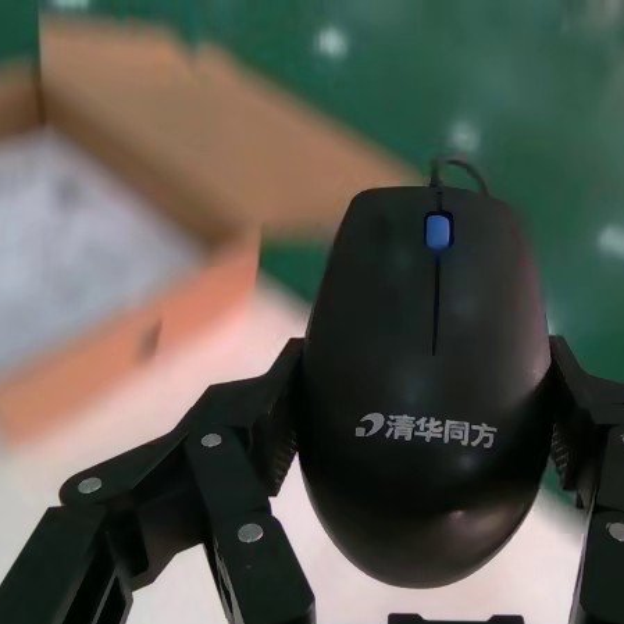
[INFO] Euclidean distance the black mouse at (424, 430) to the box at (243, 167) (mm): 363
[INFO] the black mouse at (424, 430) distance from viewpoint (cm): 12.1
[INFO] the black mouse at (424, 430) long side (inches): 3.7
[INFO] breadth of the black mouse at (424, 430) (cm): 5.3
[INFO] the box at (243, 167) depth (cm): 43.5
